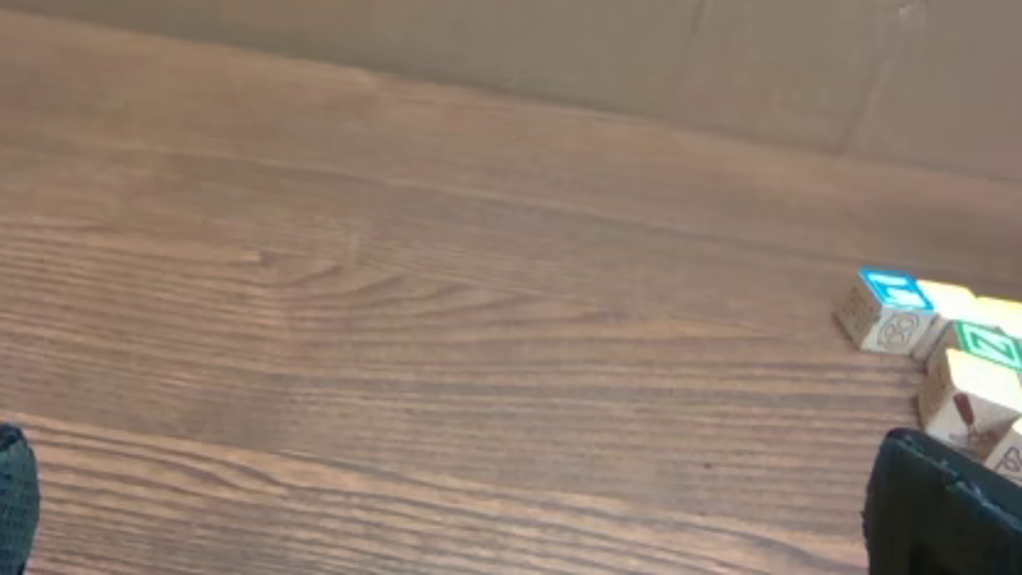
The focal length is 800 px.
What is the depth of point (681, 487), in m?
0.31
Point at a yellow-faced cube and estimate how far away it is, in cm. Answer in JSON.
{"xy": [969, 396], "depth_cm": 34.6}
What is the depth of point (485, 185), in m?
0.49
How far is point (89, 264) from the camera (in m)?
0.37
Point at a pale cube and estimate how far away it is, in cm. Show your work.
Pixel: (888, 310)
Edge pixels: (862, 349), (909, 277)
Apparent size = √((909 - 862)² + (349 - 277)²) = 86 px
Real size ≈ 4.6 cm
Depth = focal length · real size / apparent size = 800 · 4.6 / 86 = 42.8 cm
